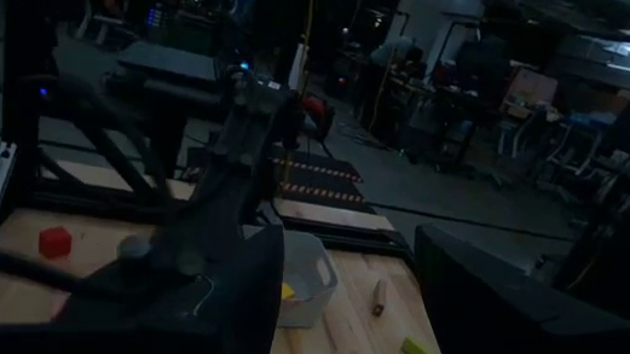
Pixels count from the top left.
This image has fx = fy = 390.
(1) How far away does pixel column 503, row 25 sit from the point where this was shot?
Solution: 5.07 metres
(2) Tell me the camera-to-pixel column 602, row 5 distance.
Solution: 4.46 metres
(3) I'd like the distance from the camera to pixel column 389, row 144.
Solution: 5.04 metres
